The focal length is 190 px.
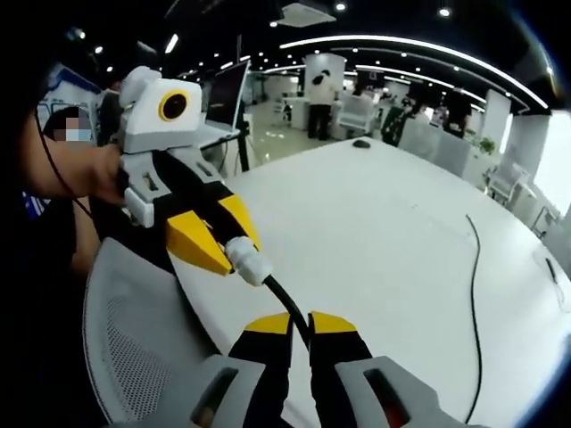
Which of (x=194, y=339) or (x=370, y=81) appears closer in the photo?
(x=194, y=339)

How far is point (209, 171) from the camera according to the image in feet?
0.478

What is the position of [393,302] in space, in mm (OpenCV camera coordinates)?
(171, 139, 268)

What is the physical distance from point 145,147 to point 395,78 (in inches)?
248.62

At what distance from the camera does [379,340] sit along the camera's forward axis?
0.726ft

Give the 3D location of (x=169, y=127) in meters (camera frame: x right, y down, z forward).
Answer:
(-0.102, -0.077, 0.116)

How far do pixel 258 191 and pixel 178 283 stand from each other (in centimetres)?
33.1

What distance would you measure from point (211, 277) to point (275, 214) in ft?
0.699

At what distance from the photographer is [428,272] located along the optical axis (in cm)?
30.8

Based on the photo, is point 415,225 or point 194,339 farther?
point 415,225

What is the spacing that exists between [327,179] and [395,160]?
45.6 centimetres

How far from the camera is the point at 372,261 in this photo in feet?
1.117

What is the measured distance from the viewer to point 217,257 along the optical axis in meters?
0.099

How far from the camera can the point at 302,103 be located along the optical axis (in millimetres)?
3434

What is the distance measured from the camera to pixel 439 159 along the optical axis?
79.3 centimetres

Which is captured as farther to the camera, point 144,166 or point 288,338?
point 144,166

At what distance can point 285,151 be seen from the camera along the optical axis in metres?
2.917

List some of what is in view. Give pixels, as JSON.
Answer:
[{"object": "mesh chair", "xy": [144, 349]}, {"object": "short black cable", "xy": [291, 305]}, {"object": "white cable gland", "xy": [247, 260]}]
